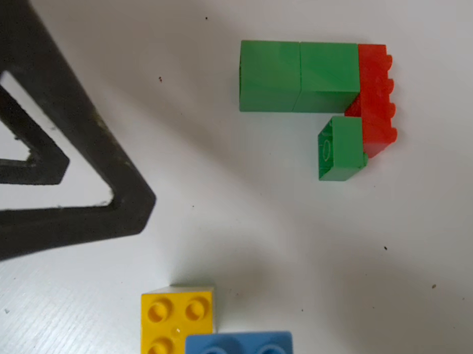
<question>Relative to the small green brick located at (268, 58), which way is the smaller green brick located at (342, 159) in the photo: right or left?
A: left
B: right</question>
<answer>B</answer>
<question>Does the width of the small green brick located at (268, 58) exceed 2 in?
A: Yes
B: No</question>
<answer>B</answer>
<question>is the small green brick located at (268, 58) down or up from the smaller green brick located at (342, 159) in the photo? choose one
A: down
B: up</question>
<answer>B</answer>
